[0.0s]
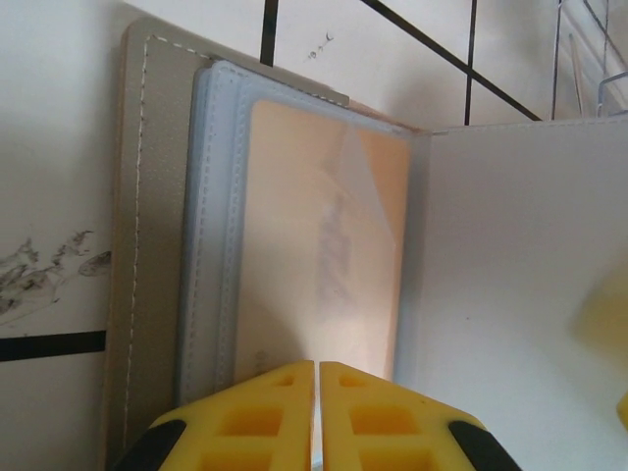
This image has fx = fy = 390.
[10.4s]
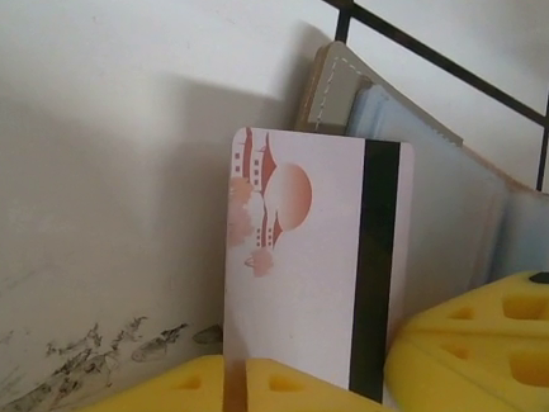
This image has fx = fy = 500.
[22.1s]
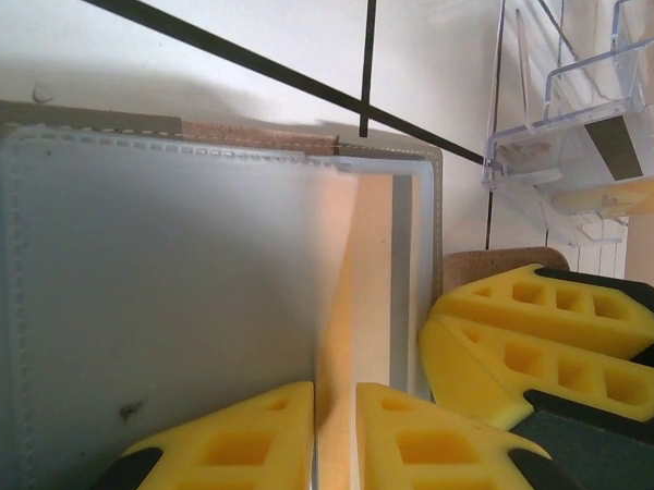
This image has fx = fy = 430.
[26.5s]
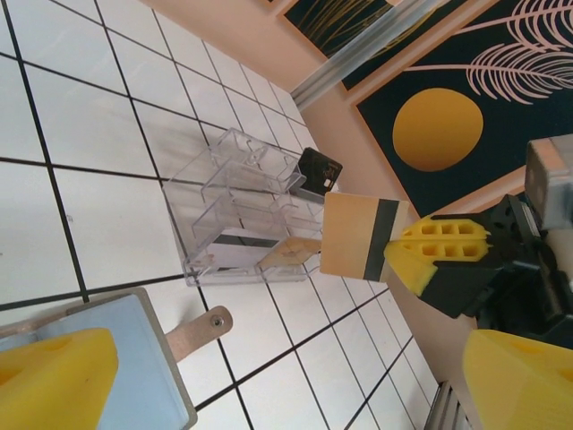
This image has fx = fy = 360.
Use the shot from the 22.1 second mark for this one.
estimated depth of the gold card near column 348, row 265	0.11 meters.
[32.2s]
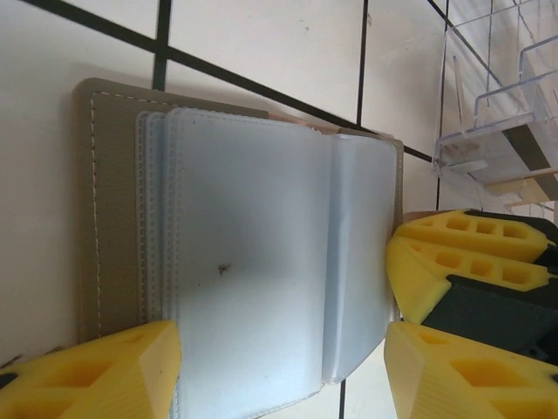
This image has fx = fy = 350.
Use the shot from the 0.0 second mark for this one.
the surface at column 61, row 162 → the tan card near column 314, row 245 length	0.06 meters.
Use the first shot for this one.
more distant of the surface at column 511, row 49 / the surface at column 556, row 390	The surface at column 511, row 49.
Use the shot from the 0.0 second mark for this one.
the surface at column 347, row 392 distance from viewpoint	0.07 meters.
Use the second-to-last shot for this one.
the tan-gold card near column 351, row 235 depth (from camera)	0.25 meters.
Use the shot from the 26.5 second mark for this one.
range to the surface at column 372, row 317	0.58 meters.
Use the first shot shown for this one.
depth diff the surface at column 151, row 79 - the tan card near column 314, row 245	-0.02 meters.
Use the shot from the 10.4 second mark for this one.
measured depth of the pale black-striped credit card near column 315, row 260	0.10 meters.
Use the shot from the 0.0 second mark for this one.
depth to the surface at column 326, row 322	0.10 meters.
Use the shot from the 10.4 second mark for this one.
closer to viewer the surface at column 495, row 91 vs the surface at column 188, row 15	The surface at column 188, row 15.
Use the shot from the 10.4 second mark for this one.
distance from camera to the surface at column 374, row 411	0.07 meters.
